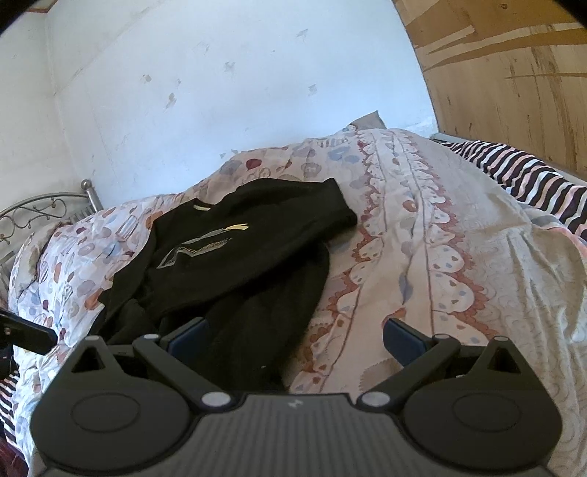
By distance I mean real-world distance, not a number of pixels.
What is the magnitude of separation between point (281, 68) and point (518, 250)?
4.787 ft

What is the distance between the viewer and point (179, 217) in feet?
2.02

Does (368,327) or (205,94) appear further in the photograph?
(205,94)

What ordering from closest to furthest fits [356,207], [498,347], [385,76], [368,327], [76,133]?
[498,347] → [368,327] → [356,207] → [385,76] → [76,133]

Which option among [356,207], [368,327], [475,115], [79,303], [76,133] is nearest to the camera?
[368,327]

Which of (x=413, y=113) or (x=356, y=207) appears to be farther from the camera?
(x=413, y=113)

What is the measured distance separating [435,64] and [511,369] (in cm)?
142.3

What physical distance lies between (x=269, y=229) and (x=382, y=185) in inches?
8.20

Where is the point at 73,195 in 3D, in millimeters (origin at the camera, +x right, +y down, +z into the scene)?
(-1610, -429, 1443)

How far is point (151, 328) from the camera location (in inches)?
11.31

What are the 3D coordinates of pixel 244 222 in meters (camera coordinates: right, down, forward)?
(-0.094, -0.059, 0.493)

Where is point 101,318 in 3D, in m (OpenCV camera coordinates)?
(-0.353, 0.115, 0.394)

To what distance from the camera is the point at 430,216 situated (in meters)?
0.31

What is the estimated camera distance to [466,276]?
7.65 inches

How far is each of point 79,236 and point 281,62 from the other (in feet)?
4.17

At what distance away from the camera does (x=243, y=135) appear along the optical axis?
141.4cm

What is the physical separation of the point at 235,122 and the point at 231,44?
48.4cm

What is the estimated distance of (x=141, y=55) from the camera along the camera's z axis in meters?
1.15

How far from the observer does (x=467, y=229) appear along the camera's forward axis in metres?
0.26

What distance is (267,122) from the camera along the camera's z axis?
1368mm

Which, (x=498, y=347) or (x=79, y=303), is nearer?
(x=498, y=347)

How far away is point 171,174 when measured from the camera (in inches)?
60.93

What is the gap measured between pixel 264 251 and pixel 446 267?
23.1cm
